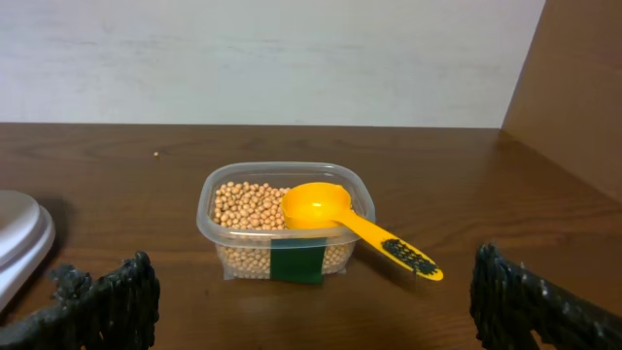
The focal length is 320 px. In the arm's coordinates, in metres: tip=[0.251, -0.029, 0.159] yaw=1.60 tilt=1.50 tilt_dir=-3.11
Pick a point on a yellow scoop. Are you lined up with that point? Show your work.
Yellow scoop: pixel (316, 203)
Spot straight below the gripper: below the image
Error right in the image ≈ 0.011 m
Error up in the image ≈ 0.179 m
Image right, in the arm's axes = (cos(yaw), sin(yaw)) = (cos(1.60), sin(1.60)) = (-0.029, 1.000)
Image up, in the arm's axes = (-sin(yaw), cos(yaw)) = (-1.000, -0.029)
Move = error right × image right + error up × image up = 0.011 × (-0.029, 1.000) + 0.179 × (-1.000, -0.029) = (-0.179, 0.006) m
Target = tip + move = (0.251, -0.029) + (-0.179, 0.006) = (0.072, -0.023) m
Length of the move = √((-0.179)² + 0.006²) = 0.179 m
Lined up (within 0.02 m)? 0.179 ≥ 0.02, so no
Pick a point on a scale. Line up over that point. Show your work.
Scale: pixel (26, 224)
Spot straight below the gripper: below the image
Error right in the image ≈ -0.255 m
Error up in the image ≈ 0.163 m
Image right, in the arm's axes = (cos(yaw), sin(yaw)) = (cos(1.60), sin(1.60)) = (-0.029, 1.000)
Image up, in the arm's axes = (-sin(yaw), cos(yaw)) = (-1.000, -0.029)
Move = error right × image right + error up × image up = -0.255 × (-0.029, 1.000) + 0.163 × (-1.000, -0.029) = (-0.156, -0.260) m
Target = tip + move = (0.251, -0.029) + (-0.156, -0.260) = (0.095, -0.289) m
Length of the move = √((-0.156)² + (-0.260)²) = 0.303 m
Lined up to begin with (within 0.02 m)? 0.303 ≥ 0.02, so no
